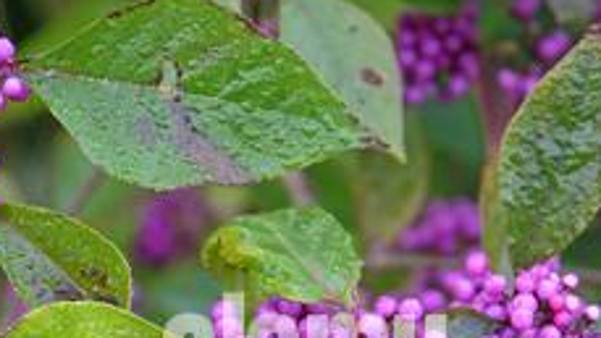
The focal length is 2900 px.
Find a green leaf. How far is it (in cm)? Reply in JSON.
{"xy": [190, 98], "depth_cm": 45.1}
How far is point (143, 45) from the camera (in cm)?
45.2
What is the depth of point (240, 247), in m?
0.447
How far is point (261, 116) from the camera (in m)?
0.448
